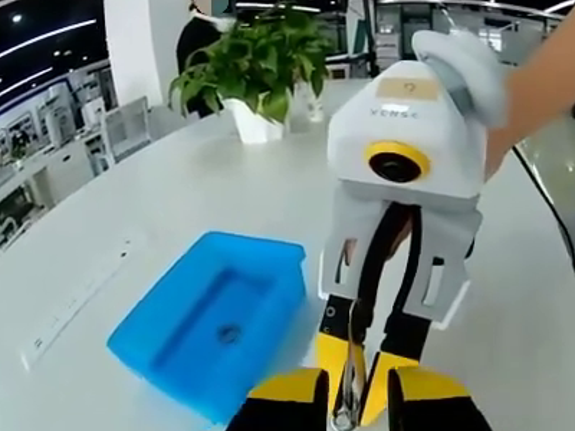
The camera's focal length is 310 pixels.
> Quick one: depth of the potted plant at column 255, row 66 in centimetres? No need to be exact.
approx. 59 centimetres
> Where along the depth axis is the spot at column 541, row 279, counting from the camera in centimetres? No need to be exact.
approx. 22 centimetres
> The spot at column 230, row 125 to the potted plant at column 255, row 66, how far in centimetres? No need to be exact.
approx. 44 centimetres
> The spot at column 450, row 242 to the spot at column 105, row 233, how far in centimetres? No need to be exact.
approx. 56 centimetres
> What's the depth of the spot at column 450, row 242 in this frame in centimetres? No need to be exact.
approx. 14 centimetres
